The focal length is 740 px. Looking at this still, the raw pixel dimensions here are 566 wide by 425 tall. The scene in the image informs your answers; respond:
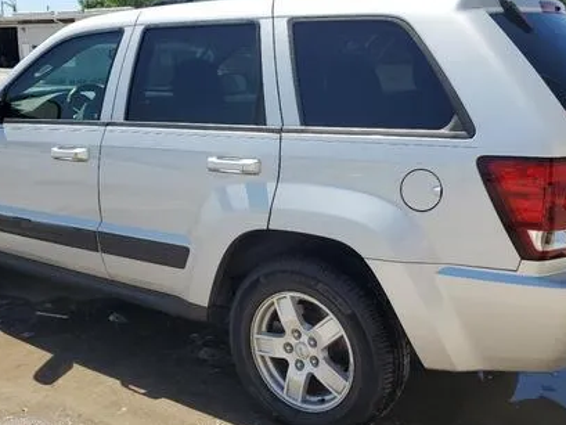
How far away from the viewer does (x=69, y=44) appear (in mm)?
4215

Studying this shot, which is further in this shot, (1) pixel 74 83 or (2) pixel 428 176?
(1) pixel 74 83

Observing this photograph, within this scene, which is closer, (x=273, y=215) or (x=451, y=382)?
(x=273, y=215)

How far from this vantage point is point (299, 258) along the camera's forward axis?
326 centimetres

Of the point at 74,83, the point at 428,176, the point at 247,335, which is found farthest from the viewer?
the point at 74,83

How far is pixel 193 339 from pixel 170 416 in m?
0.91

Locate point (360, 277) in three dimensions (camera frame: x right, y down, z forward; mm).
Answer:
(334, 279, 3181)

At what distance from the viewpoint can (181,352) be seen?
4352 millimetres

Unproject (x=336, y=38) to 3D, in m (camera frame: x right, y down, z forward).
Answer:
(0.24, -0.76, 3.22)

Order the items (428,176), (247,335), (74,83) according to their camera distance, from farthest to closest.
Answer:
(74,83), (247,335), (428,176)

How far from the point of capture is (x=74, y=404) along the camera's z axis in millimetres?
3734

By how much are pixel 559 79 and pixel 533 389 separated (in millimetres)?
1773

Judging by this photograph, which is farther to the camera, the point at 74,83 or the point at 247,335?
the point at 74,83

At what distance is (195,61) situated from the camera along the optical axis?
12.0ft

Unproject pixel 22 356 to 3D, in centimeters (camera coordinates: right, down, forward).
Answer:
(-150, 83, 428)

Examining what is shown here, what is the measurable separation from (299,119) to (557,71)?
3.54 ft

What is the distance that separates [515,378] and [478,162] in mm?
1757

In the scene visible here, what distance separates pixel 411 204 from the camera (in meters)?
2.89

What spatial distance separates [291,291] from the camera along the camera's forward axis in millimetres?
3282

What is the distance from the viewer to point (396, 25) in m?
3.05

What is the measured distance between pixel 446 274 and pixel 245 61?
139cm

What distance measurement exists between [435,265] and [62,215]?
2186 mm

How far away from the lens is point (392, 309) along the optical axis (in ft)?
10.3
